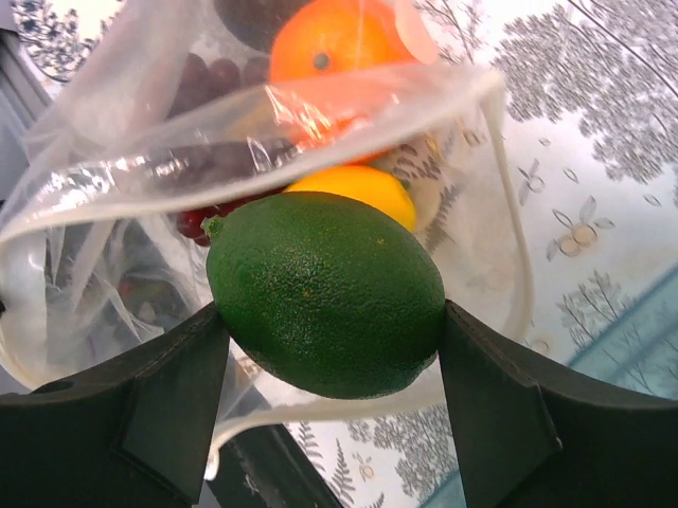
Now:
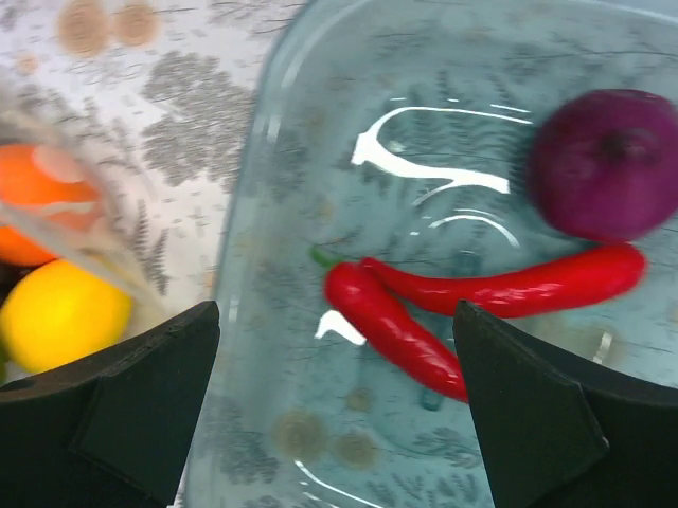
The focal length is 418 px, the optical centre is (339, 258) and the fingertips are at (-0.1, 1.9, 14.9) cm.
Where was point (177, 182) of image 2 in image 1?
[526, 115]
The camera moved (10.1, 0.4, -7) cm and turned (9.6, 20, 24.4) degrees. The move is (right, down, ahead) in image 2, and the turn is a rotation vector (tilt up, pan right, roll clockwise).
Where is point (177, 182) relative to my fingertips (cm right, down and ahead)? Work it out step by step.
Same point in image 1: (526, 115)
Lens distortion: small
With the camera's turn undone = (526, 115) rotated by (-9.6, -20, -24.4) degrees = (316, 167)
Parallax in x = 316 - 177 = 139 px
Pixels from centre = 316 - 339 = -23 px
Depth = (focal length · move right - pixels from centre · move ahead) / parallax = (418 · 10.1 - (-23) · (-7)) / 139 = (4221.8 - 161) / 139 = 4060.8 / 139 = 29.2 cm
Right of the camera = (x - centre x) · depth / focal length = (177 - 339) · 29.2 / 418 = -11.3 cm
Down from the camera = (y - centre y) · depth / focal length = (182 - 258) · 29.2 / 418 = -5.3 cm
From the fingertips = (right, down, depth) - fingertips = (-11.3, -5.3, 29.2) - (-0.1, 1.9, 14.9) = (-11.2, -7.2, 14.3) cm
Between the fingers? no
